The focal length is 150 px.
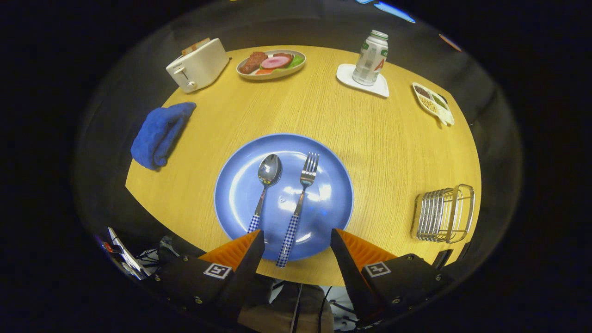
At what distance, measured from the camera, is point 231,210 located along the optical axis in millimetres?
198

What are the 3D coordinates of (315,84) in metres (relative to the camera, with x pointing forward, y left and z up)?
(0.297, -0.037, 0.236)

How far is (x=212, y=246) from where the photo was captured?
19.1cm

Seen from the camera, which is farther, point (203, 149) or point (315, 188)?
point (203, 149)

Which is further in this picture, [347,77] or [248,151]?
[347,77]

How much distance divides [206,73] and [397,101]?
0.512 m

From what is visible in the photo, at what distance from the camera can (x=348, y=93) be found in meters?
0.287

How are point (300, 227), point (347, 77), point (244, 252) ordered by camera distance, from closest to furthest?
point (244, 252) < point (300, 227) < point (347, 77)

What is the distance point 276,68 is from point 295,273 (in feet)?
1.610

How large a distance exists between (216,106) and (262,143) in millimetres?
203

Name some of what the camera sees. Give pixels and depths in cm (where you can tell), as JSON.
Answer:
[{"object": "fork", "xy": [301, 194], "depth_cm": 20.9}, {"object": "blue plate", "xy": [240, 194], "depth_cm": 21.0}, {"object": "counter", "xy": [370, 147], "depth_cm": 23.9}, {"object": "spoon", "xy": [267, 182], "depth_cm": 20.8}, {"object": "wire cutlery holder", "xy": [444, 213]}]

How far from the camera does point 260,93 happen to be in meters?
0.290

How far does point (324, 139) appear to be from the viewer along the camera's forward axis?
0.809ft

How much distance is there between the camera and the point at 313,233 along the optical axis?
0.189 meters

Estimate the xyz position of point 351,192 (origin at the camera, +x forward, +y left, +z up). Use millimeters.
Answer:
(188, -67, -30)

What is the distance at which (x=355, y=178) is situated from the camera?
22.1cm

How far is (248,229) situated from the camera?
0.179 meters

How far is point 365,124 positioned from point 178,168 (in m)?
0.392
